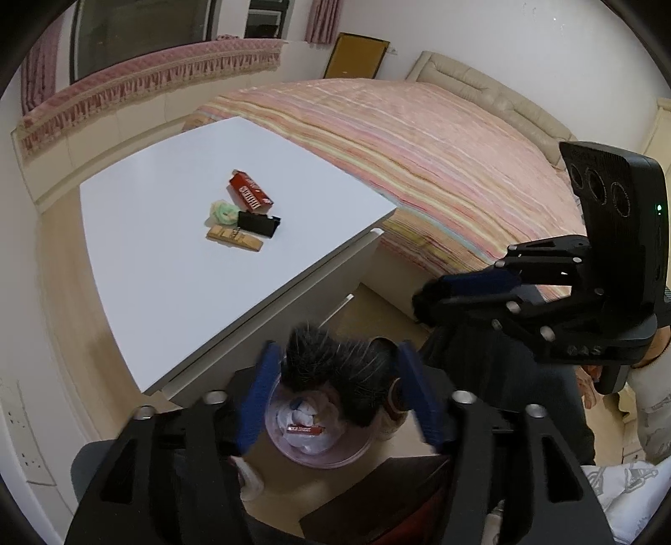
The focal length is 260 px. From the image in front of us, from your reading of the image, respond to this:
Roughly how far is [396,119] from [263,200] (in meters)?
0.826

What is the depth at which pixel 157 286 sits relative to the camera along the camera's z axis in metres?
0.189

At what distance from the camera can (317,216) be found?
0.920 feet

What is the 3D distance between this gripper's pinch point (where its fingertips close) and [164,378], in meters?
0.139

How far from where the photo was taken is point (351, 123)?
68.3 centimetres

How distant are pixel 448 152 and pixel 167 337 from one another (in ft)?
2.916

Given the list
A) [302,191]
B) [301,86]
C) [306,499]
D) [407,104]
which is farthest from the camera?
[407,104]

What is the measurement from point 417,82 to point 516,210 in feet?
6.215

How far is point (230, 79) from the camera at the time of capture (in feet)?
4.146

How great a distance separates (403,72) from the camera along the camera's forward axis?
189.9 cm

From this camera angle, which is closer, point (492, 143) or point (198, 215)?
point (198, 215)

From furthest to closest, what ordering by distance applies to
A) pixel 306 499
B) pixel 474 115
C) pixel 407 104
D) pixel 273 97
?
1. pixel 474 115
2. pixel 407 104
3. pixel 273 97
4. pixel 306 499

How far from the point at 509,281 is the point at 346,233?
0.574 ft

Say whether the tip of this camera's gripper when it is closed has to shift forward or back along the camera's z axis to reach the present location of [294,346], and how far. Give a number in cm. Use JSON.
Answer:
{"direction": "back", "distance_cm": 2.6}

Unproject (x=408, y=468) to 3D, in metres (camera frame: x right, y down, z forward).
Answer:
(0.135, 0.361, 0.397)

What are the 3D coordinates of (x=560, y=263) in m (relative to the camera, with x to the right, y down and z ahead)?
(0.150, -0.014, 0.127)

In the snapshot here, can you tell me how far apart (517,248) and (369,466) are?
0.622 m

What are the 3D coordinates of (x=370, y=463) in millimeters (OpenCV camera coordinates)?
(79, 459, 540)

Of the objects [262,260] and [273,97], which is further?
[273,97]

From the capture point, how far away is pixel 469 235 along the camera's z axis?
0.493 m

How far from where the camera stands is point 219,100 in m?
0.732

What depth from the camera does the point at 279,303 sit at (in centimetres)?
25.6

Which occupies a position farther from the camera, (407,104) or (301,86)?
(407,104)

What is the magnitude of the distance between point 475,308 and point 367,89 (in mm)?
1400

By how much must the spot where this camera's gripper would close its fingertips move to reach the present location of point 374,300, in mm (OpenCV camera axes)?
(110, 16, 659)

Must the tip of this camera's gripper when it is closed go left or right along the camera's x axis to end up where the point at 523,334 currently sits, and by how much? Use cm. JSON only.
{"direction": "right", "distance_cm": 9.5}

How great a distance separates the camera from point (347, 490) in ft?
1.594
